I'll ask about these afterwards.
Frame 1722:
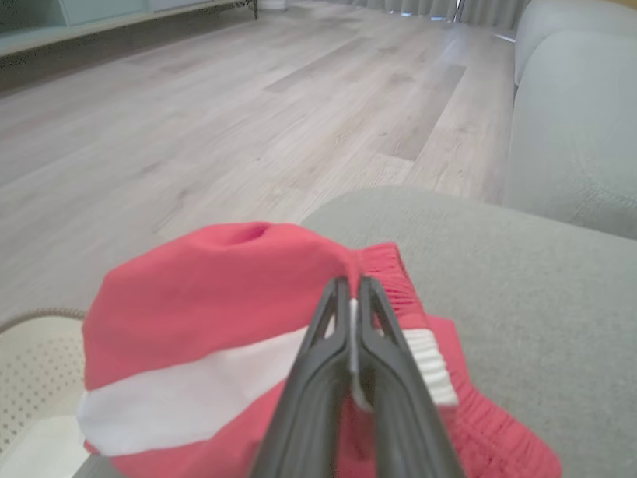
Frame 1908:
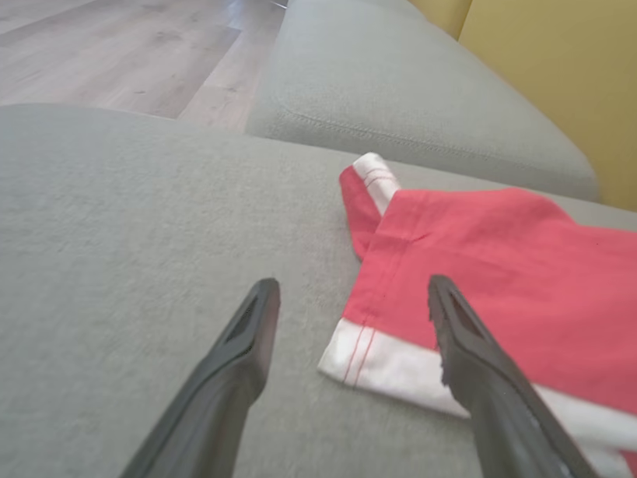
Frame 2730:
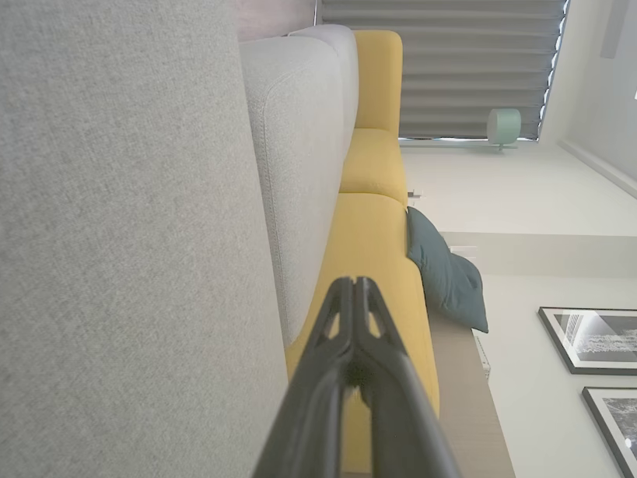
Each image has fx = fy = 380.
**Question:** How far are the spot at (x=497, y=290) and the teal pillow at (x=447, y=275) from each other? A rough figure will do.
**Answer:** 819 mm

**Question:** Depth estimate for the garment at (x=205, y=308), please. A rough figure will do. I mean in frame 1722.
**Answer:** 124 mm

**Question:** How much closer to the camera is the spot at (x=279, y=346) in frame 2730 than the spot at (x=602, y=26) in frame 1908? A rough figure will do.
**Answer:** 179 mm

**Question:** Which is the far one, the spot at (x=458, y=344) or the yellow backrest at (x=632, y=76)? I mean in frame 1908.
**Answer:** The yellow backrest at (x=632, y=76)

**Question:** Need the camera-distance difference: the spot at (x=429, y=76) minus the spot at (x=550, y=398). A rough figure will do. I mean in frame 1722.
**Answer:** 1696 mm

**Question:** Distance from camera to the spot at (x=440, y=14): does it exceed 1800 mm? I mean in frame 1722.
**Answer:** Yes

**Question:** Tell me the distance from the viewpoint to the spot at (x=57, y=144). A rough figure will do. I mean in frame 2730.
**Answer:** 157 mm

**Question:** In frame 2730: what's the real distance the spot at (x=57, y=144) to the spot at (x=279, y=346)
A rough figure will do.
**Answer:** 386 mm

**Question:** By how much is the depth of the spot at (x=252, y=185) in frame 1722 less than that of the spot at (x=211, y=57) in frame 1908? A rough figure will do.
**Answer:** 620 mm

